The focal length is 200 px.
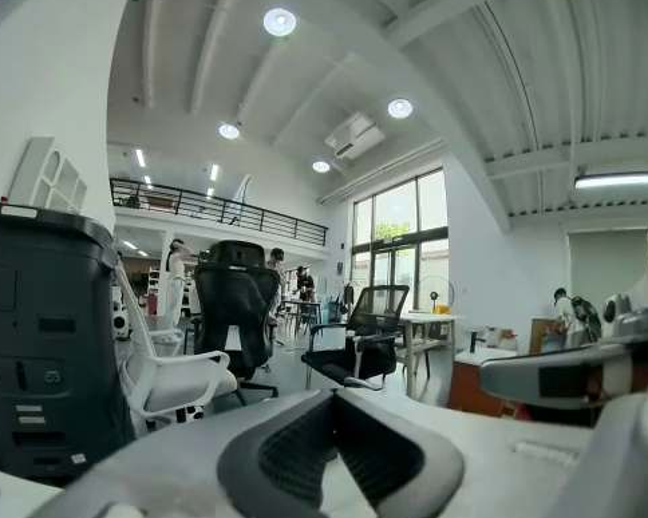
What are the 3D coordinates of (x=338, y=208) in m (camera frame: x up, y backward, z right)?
(1.631, -6.415, 0.444)

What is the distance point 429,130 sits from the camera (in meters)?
3.80

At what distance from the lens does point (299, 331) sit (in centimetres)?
416.1

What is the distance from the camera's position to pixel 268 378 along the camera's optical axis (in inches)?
67.16

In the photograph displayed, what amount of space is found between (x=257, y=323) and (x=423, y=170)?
16.054 ft

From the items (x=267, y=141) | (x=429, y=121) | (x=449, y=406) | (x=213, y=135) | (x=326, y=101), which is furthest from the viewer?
(x=267, y=141)

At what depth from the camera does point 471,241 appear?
338.8 cm

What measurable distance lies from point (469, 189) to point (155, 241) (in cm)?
732.7

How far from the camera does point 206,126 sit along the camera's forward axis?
456.4 centimetres

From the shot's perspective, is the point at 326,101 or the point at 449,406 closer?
the point at 449,406

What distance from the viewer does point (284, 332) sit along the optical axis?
3.96 m

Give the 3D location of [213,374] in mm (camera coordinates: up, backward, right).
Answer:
(-481, -716, -478)

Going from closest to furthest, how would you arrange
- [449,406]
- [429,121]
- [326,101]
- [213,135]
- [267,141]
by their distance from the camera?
[449,406]
[429,121]
[326,101]
[213,135]
[267,141]

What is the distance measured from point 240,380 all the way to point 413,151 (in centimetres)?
501.4

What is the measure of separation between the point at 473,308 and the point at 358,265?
3.25 metres

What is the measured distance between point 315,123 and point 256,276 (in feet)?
16.42

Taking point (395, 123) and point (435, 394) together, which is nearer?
point (435, 394)

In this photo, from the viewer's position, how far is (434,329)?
3540 mm

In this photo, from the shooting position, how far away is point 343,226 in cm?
608.3

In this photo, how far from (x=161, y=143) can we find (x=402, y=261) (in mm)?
6810

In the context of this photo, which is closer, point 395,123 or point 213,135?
point 395,123

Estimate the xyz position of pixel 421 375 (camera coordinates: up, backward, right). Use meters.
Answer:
(-1.349, -1.993, 1.150)

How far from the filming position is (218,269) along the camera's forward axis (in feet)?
3.63
